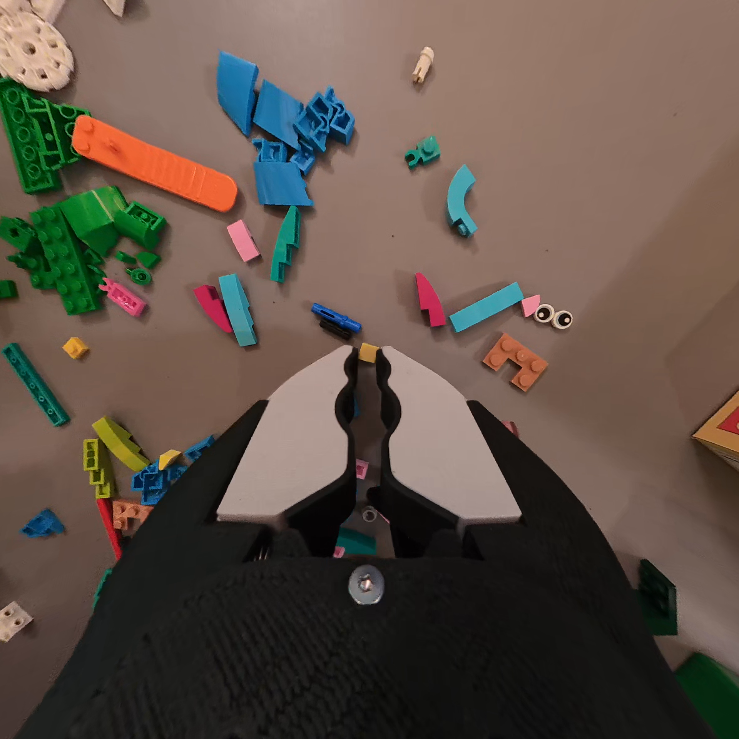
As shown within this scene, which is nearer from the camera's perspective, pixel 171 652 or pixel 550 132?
pixel 171 652

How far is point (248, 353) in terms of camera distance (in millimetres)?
154

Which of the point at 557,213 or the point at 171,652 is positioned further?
the point at 557,213

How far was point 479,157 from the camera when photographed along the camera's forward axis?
0.433 feet

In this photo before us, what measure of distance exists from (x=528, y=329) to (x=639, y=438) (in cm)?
7.2

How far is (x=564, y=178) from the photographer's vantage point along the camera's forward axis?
5.13 inches

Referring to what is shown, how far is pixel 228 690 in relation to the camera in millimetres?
40

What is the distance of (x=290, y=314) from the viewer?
0.149 meters

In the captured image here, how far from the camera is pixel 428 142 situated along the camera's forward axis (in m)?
0.128

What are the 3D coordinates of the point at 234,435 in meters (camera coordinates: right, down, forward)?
(-0.036, 0.018, 0.083)

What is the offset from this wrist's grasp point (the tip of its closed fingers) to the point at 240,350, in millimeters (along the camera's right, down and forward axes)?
(-63, -1, 9)

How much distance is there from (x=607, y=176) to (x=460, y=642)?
169 millimetres

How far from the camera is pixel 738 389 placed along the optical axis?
0.445 ft

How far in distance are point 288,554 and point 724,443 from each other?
0.172 metres

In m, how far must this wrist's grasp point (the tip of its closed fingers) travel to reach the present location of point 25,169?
0.184

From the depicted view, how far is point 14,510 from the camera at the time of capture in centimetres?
17.9

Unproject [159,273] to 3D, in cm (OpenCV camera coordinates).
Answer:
(-10.3, -4.7, 15.2)

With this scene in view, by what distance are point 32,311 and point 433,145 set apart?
0.213 m

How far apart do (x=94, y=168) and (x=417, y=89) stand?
153 millimetres

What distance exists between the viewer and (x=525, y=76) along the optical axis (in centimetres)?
12.6

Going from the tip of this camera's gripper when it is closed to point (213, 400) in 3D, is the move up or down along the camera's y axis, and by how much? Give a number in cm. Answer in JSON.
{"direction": "down", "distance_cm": 2.4}

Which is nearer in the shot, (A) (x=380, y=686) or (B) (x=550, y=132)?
(A) (x=380, y=686)

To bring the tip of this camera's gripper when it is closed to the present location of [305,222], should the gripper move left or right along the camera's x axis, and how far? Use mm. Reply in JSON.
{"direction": "left", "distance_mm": 29}

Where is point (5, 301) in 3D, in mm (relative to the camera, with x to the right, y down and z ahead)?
(-189, -35, 161)

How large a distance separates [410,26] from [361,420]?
169 mm
